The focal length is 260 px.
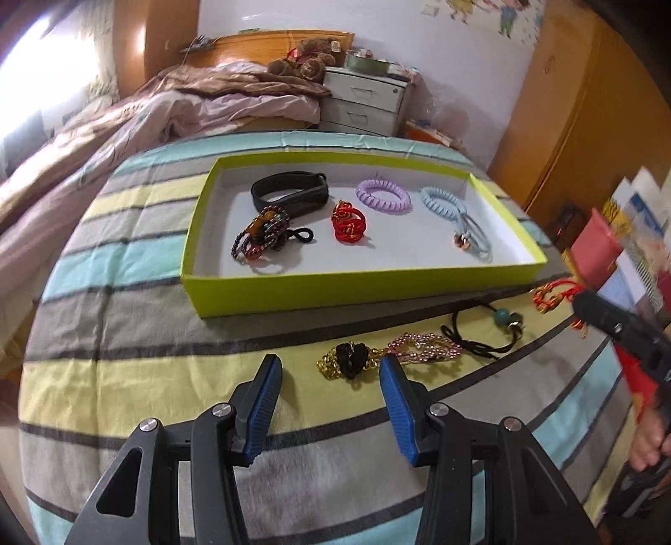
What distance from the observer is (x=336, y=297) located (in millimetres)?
141

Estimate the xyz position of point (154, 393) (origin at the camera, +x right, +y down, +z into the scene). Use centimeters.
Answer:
(-9.0, 5.1, 10.1)

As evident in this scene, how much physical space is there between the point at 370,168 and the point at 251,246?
0.495ft

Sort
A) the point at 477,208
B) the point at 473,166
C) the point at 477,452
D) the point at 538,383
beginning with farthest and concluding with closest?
the point at 473,166, the point at 477,208, the point at 538,383, the point at 477,452

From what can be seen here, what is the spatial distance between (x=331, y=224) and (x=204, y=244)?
3.79 inches

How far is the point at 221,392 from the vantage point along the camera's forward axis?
11.1 centimetres

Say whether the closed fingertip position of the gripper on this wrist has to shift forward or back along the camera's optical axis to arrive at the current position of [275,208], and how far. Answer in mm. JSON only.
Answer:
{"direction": "forward", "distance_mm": 33}

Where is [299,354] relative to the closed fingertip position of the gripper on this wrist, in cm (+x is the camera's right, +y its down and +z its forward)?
(-1.7, -0.3, 0.0)

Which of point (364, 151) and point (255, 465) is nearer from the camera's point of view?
point (255, 465)

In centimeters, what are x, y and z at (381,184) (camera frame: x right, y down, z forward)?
(5.0, -11.0, 24.0)

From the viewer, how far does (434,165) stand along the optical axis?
24.5 centimetres

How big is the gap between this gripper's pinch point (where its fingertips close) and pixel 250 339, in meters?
0.045

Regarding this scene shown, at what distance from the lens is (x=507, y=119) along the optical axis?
3.319 feet

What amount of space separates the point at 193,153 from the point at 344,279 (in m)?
0.281

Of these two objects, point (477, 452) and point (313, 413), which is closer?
point (477, 452)

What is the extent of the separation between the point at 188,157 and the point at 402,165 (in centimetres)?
25.4

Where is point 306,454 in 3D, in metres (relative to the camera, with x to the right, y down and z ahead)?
(-0.012, 0.074, 0.101)

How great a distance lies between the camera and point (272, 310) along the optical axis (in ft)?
0.462

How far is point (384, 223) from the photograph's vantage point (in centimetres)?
20.6

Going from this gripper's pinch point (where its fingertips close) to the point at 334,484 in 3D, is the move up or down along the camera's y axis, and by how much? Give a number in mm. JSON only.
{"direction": "down", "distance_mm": 52}

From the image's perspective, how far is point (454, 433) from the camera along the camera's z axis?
2.48 inches

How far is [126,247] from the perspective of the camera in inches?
6.04

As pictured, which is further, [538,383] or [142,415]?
[538,383]

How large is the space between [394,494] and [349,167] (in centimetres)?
25.9

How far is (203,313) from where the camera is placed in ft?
0.427

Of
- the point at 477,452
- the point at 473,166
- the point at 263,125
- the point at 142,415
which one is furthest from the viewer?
the point at 263,125

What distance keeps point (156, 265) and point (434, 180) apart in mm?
281
